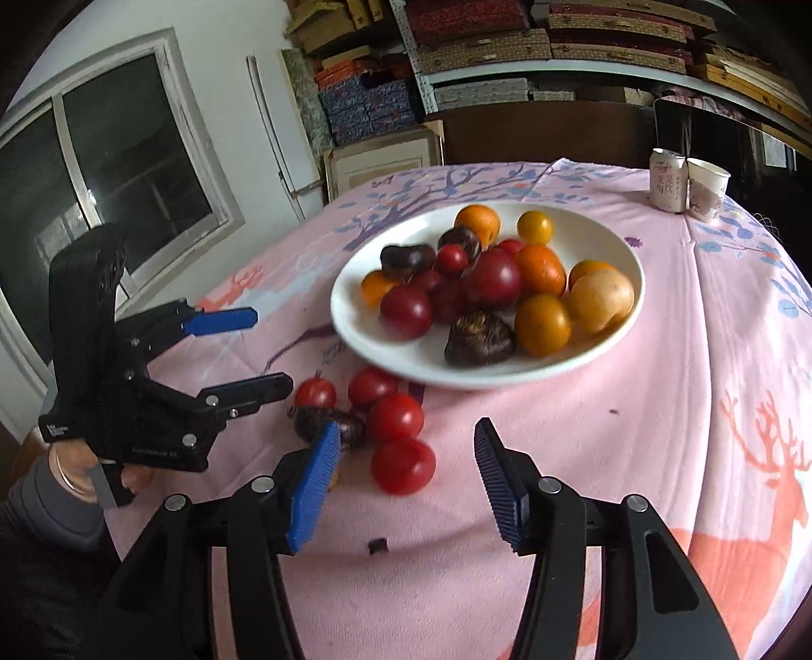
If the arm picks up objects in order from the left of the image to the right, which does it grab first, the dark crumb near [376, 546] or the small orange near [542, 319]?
the dark crumb

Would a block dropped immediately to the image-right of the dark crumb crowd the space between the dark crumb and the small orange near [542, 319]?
yes

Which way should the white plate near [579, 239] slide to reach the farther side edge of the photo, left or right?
left

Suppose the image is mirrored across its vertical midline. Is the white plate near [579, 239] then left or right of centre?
left

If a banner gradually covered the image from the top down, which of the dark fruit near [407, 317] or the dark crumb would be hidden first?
the dark fruit

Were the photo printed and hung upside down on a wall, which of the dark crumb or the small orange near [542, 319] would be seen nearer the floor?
the small orange

